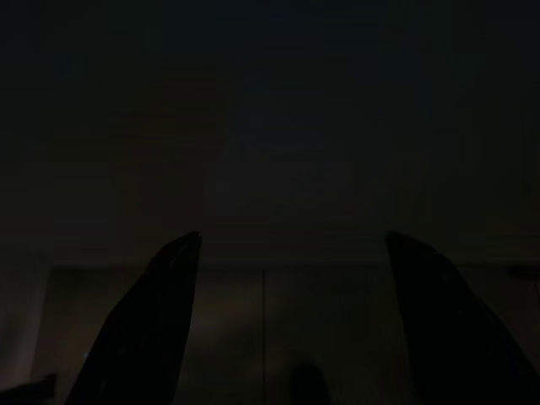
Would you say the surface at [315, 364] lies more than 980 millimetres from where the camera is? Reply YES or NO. NO.
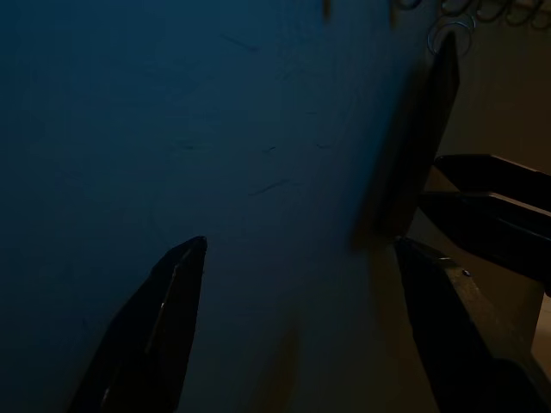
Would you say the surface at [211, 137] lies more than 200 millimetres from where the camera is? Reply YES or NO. NO.
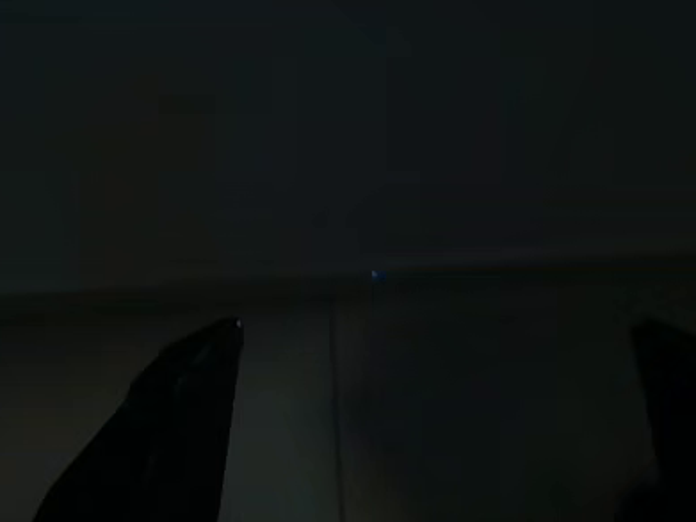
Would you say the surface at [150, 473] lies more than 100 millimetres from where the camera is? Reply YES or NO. NO.
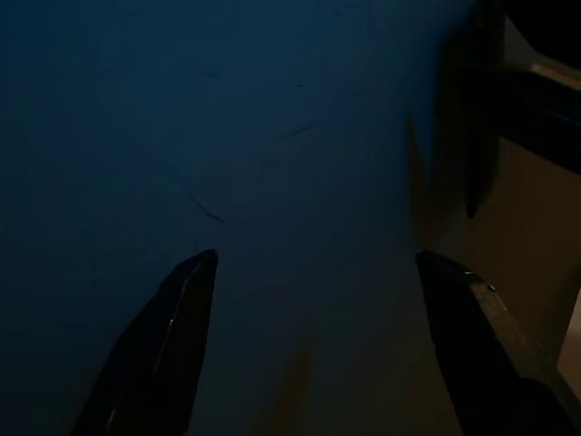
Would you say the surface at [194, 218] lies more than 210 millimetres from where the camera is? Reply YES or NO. NO.
